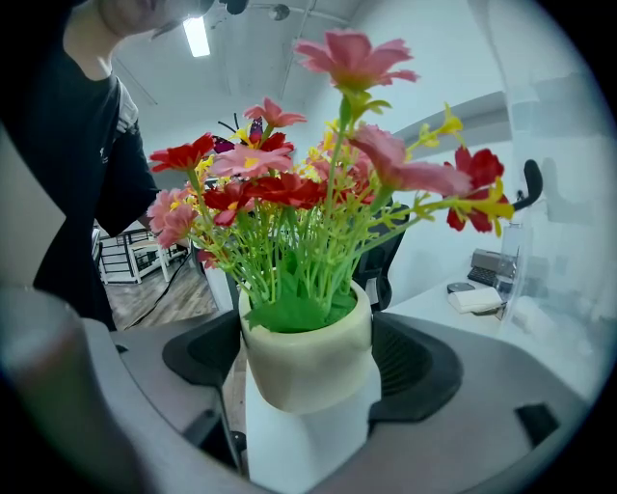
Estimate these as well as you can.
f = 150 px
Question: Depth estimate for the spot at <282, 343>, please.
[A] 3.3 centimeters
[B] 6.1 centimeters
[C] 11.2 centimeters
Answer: [B] 6.1 centimeters

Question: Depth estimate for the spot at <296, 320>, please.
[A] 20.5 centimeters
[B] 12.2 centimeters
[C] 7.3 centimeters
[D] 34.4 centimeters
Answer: [C] 7.3 centimeters

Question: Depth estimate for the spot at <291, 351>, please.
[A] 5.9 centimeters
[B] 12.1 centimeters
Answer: [A] 5.9 centimeters

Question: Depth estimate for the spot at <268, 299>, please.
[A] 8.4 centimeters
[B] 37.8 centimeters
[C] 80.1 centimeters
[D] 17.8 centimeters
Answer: [A] 8.4 centimeters

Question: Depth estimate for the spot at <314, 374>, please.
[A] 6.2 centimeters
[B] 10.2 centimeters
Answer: [A] 6.2 centimeters

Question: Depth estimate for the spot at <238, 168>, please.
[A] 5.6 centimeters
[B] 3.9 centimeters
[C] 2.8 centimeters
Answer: [A] 5.6 centimeters

